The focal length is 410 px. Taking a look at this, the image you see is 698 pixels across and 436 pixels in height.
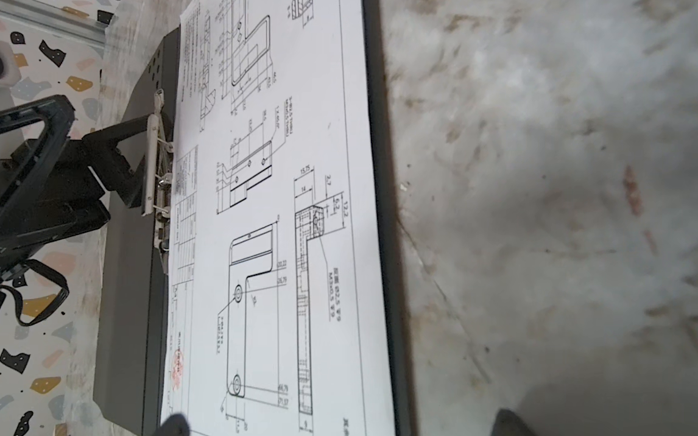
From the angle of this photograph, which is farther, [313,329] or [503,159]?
[313,329]

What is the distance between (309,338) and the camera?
6.23 inches

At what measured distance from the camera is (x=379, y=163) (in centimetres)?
13.9

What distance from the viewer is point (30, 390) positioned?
0.687 meters

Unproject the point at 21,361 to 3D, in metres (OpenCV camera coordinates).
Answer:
(-0.547, 0.223, 0.681)

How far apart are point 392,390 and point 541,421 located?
0.044 m

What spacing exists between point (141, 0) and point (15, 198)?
1.278 feet

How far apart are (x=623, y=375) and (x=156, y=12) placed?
0.497 metres

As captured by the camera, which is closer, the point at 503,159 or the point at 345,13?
the point at 503,159

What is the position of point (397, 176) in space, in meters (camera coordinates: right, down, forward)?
(0.015, -0.013, 0.132)

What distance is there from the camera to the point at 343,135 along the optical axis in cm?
15.4

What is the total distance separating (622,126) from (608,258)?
26 millimetres

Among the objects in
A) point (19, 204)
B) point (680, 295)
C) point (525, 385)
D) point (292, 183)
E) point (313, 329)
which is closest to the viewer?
point (680, 295)

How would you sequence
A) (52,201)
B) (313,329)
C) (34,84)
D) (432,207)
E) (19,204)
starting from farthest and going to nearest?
(34,84)
(52,201)
(19,204)
(313,329)
(432,207)

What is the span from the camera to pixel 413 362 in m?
0.121

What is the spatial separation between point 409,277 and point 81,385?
592mm

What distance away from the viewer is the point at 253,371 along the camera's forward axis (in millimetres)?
188

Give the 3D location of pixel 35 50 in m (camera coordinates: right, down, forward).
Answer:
(-0.561, -0.280, 0.707)

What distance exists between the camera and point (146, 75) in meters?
0.401

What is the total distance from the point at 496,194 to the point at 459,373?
45mm

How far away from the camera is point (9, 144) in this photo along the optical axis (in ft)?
0.825

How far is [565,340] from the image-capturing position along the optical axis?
0.090m
